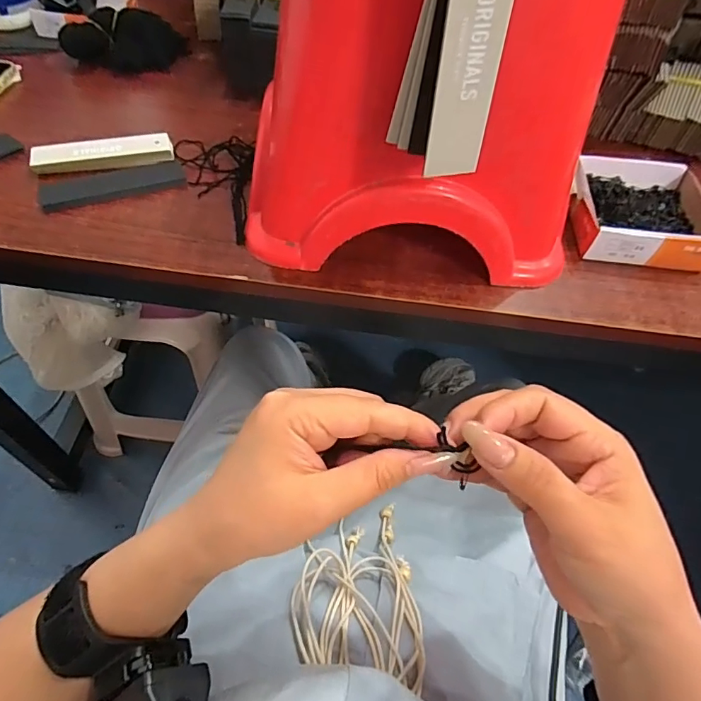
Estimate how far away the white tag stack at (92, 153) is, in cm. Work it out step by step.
Opposite edges: (28, 162), (173, 146)
True size ≈ 14.0 cm
Size in the image = √((173 − 28)² + (162 − 146)²) = 146 px
Focal length ≈ 470 px
Distance from the camera = focal length × true size / size in the image = 470 × 14.0 / 146 = 45.1 cm
